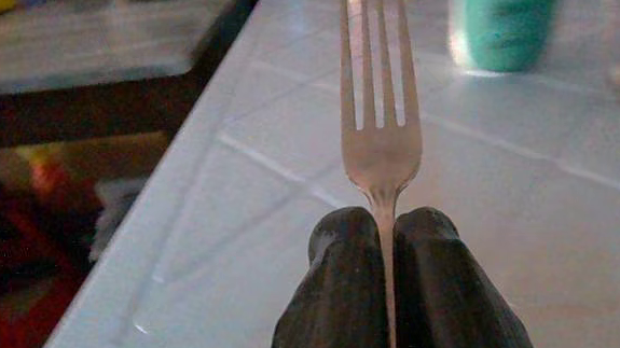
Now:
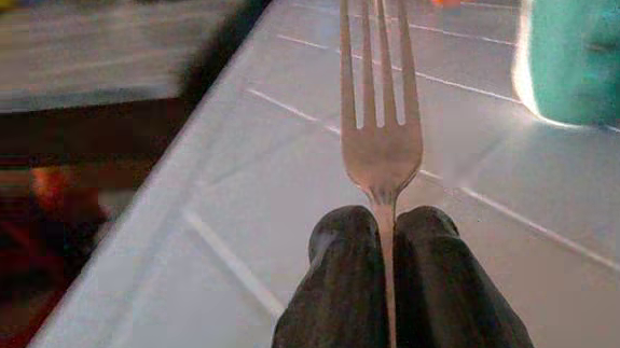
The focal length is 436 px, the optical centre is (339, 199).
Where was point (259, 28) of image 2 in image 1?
[251, 19]
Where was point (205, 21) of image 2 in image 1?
[199, 16]
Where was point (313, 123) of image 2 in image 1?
[305, 81]
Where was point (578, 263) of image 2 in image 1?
[487, 145]
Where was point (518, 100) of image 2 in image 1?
[460, 60]
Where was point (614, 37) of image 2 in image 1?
[515, 4]
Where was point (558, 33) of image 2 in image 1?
[479, 4]
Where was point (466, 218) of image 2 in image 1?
hidden
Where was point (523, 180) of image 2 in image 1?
[457, 106]
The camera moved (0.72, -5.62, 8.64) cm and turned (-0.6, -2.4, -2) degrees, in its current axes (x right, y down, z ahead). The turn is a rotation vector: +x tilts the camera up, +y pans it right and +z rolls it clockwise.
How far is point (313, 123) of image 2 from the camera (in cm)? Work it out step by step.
Match in image 1: (305, 81)
Lens distortion: small
Without the rotation = (305, 81) rotated by (0.6, 2.4, 2) degrees = (327, 76)
Disparity in y = 76 − 123 = -47 px
Pixels from centre = 76 − 199 = -123 px
Depth = (focal length × move down − pixels from centre × move ahead) / disparity = (436 × (-5.62) − (-123) × 8.64) / (-47) = (-2450.32 − (-1062.72)) / (-47) = -1387.6 / (-47) = 29.5 cm
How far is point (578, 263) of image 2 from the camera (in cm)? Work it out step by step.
Match in image 1: (487, 145)
Lens distortion: small
Without the rotation = (487, 145) rotated by (0.6, 2.4, 2) degrees = (510, 145)
Disparity in y = 145 − 263 = -118 px
Pixels from centre = 145 − 199 = -54 px
Depth = (focal length × move down − pixels from centre × move ahead) / disparity = (436 × (-5.62) − (-54) × 8.64) / (-118) = (-2450.32 − (-466.56)) / (-118) = -1983.76 / (-118) = 16.8 cm
